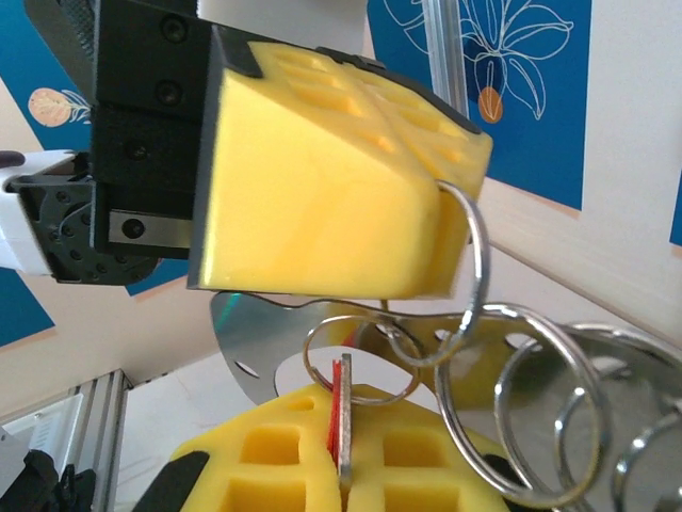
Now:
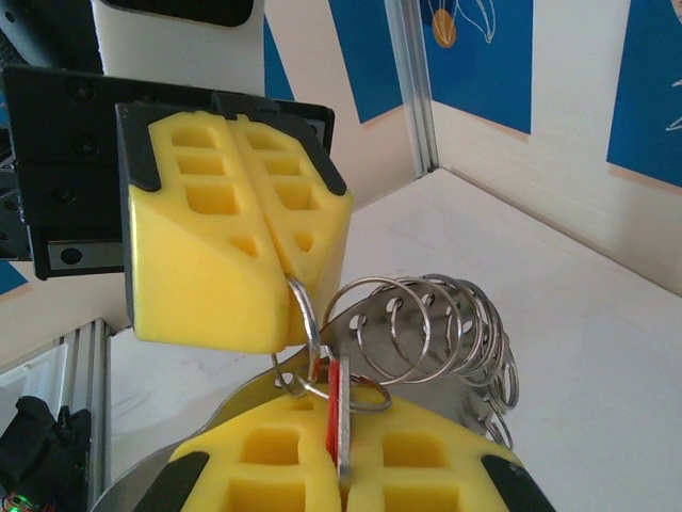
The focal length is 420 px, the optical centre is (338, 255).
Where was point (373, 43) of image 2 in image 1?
hidden
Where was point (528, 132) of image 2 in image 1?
[578, 208]
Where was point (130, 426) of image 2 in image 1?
[136, 494]
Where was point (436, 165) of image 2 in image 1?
hidden
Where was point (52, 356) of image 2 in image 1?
[65, 406]
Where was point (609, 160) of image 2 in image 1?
[672, 240]
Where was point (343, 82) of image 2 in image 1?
hidden
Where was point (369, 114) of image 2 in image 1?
hidden
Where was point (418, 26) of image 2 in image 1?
[463, 101]
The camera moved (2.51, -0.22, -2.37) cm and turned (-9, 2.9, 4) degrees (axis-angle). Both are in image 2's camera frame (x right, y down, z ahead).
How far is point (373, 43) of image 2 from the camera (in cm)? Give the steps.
In image 1: hidden, so can't triangulate
Estimated depth ≈ 74.2 cm
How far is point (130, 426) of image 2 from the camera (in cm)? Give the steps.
In image 1: (136, 494)
Lens distortion: small
With the camera's turn undone = (136, 494) rotated by (9, -2.9, -4) degrees = (140, 431)
Shift in x = 140 - 130 = 10 px
Pixels from centre = 140 - 338 = -198 px
Depth = (focal length * move right - pixels from centre * move ahead) / shift = (420 * 2.51 - (-198) * (-2.37)) / 10 = (1054.2 - 469.26) / 10 = 584.94 / 10 = 58.5 cm
